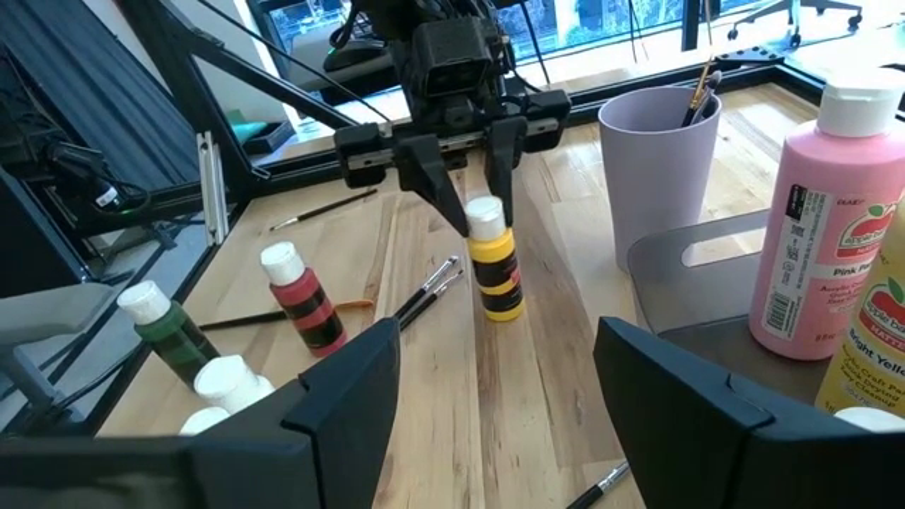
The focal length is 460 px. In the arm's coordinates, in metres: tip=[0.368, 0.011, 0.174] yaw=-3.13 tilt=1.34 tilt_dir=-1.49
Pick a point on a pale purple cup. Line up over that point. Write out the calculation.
Pale purple cup: pixel (658, 156)
Spot straight below the gripper: below the picture
Gap right in the picture: about 0.099 m
Gap up in the picture: about 0.191 m
Picture right, in the arm's axes = (cos(yaw), sin(yaw)) = (cos(-3.13), sin(-3.13)) = (-1.000, -0.012)
Picture up, in the arm's axes = (-sin(yaw), cos(yaw)) = (0.012, -1.000)
Move = gap right * picture right + gap up * picture up = 0.099 * (-1.000, -0.012) + 0.191 * (0.012, -1.000) = (-0.097, -0.192) m
Goal = tip + move = (0.368, 0.011) + (-0.097, -0.192) = (0.271, -0.181) m
Length of the move = sqrt((-0.097)^2 + (-0.192)^2) = 0.215 m
Lined up to begin with (within 0.02 m)? 0.215 >= 0.02, so no
